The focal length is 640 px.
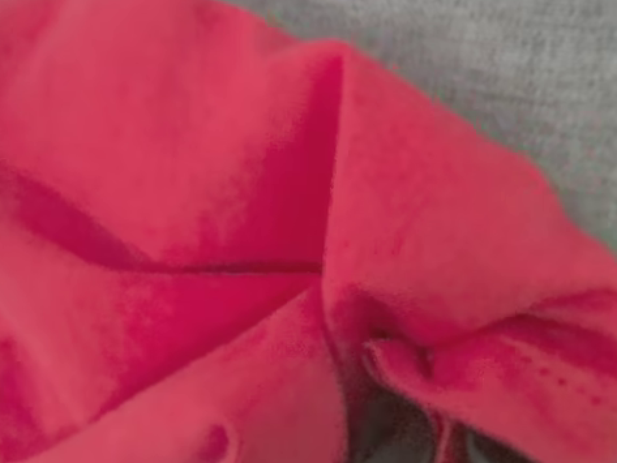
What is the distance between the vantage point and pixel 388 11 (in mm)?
104

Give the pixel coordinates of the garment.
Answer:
(121, 235)

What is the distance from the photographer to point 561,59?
0.088 m

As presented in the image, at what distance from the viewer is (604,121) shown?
8.5 centimetres

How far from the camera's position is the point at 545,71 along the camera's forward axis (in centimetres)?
9.0

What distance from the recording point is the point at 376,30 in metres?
0.106
